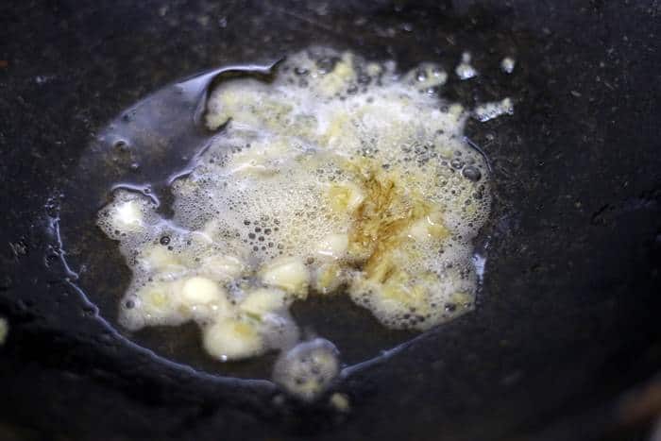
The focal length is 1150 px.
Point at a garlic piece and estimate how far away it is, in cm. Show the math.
Pixel: (231, 340)
Edge pixels: (202, 337), (262, 343)
Span in pixels = sqrt((262 - 202)**2 + (343 - 337)**2) = 60 px
Physical span ~ 1.7 cm
Depth = focal length * physical span / span in pixels = 1150 * 1.7 / 60 = 32.6 cm
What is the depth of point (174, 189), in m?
0.344
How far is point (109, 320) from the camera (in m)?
0.326
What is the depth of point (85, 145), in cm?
35.0
